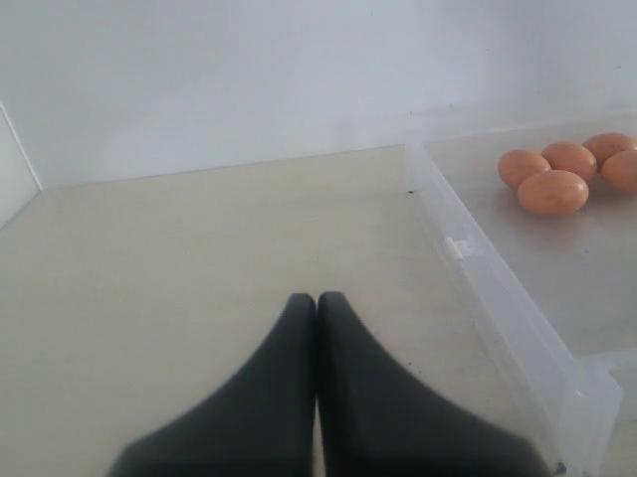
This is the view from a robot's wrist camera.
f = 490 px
Q: Distance from the point at (524, 132) to the point at (622, 44) (m)? Return JSON.
A: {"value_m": 0.127}
Q: Distance from the point at (535, 223) to the point at (76, 36) (m)? Return JSON.
A: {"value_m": 0.421}
Q: Distance from the point at (111, 100) to the point at (558, 444) (m)? Return JSON.
A: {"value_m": 0.452}
Q: Depth estimate for the point at (79, 359), please. Give it in m. Return JSON.
A: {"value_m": 0.295}
Q: Which is nearer to us in this shot, the point at (111, 100) or the point at (535, 223)? Return JSON.
A: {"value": "point at (535, 223)"}
Q: I'd like the distance from the camera to the point at (524, 132). Give it in m. Return JSON.
A: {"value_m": 0.471}
